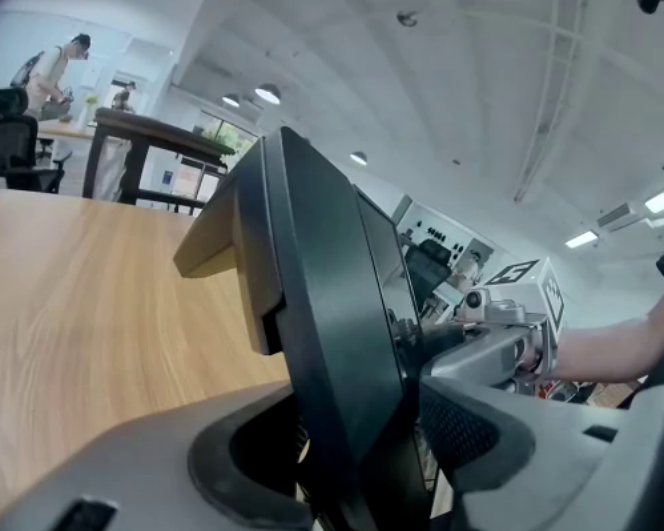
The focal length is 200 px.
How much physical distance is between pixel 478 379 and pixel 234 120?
793.8cm

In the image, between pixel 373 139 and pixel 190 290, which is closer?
pixel 190 290

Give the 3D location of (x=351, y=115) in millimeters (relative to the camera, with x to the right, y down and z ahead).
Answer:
(394, -3920, 4613)

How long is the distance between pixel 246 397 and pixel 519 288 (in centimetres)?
21.8

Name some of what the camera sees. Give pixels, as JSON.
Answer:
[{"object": "telephone", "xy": [328, 340]}]

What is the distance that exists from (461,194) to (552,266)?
5662 millimetres

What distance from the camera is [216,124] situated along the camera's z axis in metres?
5.431

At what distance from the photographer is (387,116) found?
13.133ft

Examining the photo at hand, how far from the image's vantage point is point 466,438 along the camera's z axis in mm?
54

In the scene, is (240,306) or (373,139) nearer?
(240,306)

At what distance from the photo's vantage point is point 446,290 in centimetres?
210.9

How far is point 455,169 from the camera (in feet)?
14.504

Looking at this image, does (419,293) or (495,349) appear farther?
(419,293)

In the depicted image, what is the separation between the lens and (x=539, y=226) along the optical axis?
3.299 m

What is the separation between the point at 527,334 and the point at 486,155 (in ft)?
16.010

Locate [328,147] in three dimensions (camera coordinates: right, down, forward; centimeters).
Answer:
(-21.5, -383.6, 611.9)

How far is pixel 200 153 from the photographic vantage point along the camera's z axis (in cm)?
62.4

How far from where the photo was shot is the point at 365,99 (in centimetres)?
377.3
